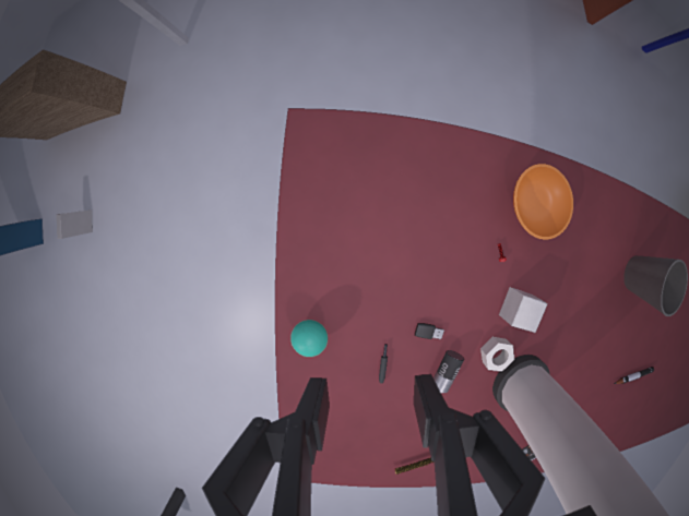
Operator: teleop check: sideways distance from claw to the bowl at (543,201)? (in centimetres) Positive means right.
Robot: 21.6
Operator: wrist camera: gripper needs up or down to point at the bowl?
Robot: up
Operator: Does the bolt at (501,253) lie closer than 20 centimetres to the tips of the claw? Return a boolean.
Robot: false
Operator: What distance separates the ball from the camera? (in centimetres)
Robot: 31.5
